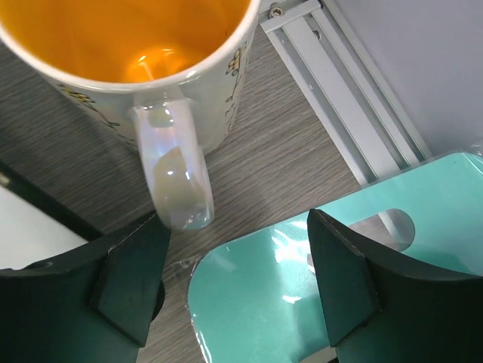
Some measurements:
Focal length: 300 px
The sideways correction needed to align the end effector with the mug handle at (177, 182) is 0.02 m to the left.
